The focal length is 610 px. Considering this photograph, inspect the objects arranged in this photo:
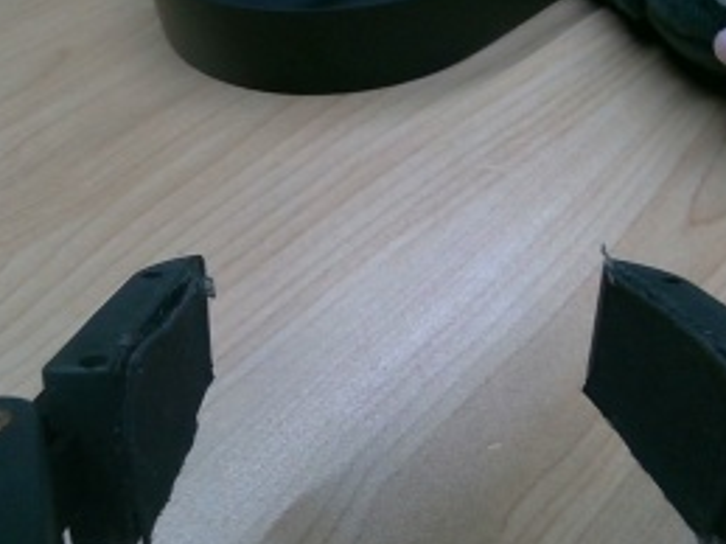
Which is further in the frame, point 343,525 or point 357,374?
point 357,374

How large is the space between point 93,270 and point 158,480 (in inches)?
4.01

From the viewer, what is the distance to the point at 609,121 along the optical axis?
190 millimetres

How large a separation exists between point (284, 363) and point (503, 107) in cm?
11.2

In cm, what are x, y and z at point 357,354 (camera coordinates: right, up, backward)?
(-0.1, -1.9, -14.4)

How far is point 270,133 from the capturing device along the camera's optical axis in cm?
19.8

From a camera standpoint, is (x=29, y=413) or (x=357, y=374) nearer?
(x=29, y=413)

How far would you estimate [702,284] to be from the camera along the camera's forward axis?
150 mm

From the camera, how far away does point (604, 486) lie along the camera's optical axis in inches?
4.81

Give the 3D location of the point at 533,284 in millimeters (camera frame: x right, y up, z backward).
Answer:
(43, -3, -154)

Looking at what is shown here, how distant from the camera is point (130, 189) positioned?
0.19 m

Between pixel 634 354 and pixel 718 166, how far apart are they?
11.7cm

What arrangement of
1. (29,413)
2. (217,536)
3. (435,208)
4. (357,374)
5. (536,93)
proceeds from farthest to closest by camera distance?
1. (536,93)
2. (435,208)
3. (357,374)
4. (217,536)
5. (29,413)

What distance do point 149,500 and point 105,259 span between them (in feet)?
0.35

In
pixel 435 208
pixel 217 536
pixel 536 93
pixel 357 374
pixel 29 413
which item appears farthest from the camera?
pixel 536 93

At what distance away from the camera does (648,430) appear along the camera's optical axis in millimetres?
83

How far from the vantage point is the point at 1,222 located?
7.09 inches

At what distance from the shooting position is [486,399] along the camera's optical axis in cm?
13.5

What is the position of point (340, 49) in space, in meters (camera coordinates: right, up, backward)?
(-0.007, 0.072, -0.195)

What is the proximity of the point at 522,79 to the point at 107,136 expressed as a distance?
0.14 m

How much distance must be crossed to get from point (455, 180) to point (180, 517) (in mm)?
114

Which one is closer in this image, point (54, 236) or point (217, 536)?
point (217, 536)

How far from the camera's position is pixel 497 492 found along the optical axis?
0.402ft
